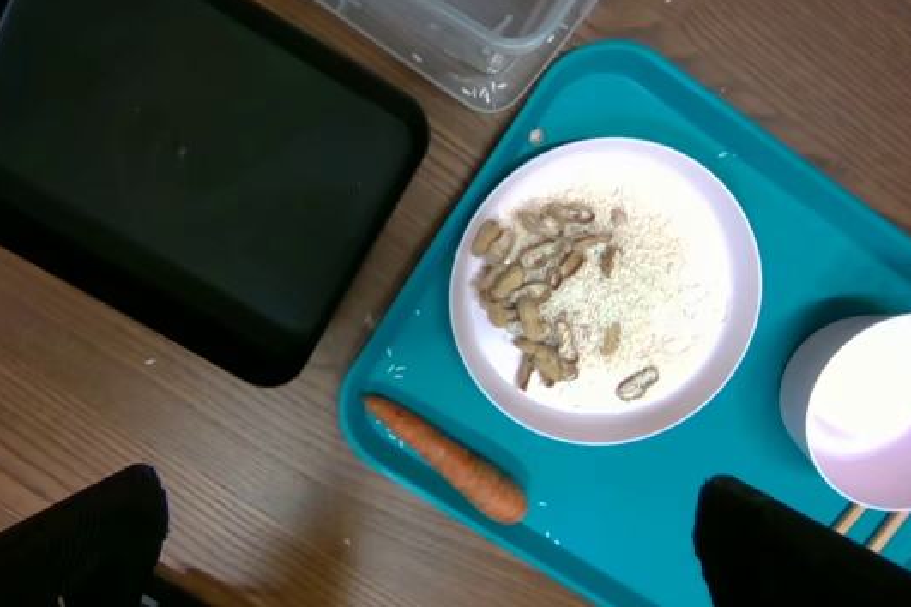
* **the carrot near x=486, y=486 ahead of fingertips along the gripper's pointing direction:** 7.6 inches
* **required gripper move to reach the white plate near x=608, y=158:** right by 4.1 inches, up by 0.1 inches and forward by 10.5 inches
* **fingertip approach offset of the bowl near x=882, y=374:** 8.8 inches
* **the bowl near x=882, y=374 lateral side relative to the gripper:** right
* **lateral correction for the carrot:** right
